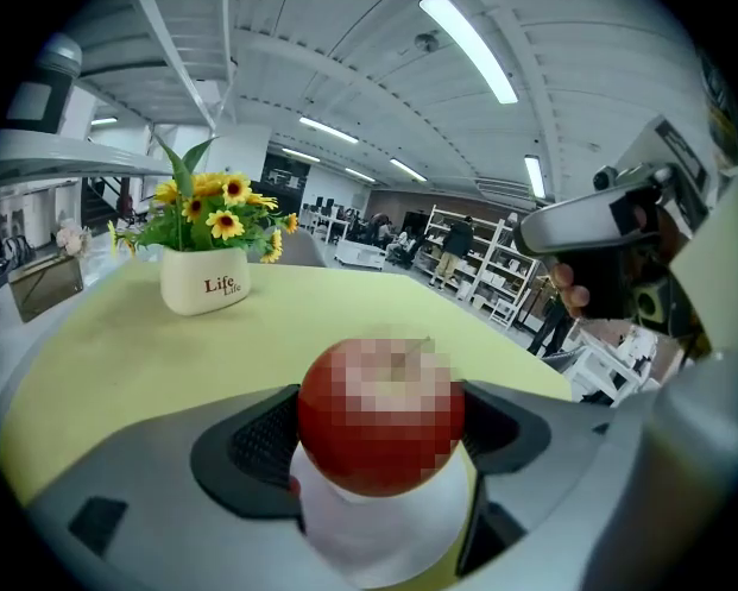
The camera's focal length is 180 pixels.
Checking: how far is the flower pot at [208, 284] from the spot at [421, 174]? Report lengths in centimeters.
The distance separating the flower pot at [208, 284] and the spot at [421, 174] is roughly 571 cm.

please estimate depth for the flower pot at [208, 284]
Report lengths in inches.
From the lens, the flower pot at [208, 284] is about 7 in away.

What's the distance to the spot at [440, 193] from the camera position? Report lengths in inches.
The z-distance from the camera to the spot at [440, 193] is 182 in.

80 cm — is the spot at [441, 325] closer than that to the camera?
yes

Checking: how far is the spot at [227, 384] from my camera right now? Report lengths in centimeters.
The spot at [227, 384] appears at a camera distance of 12 cm.

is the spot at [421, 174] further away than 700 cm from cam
no

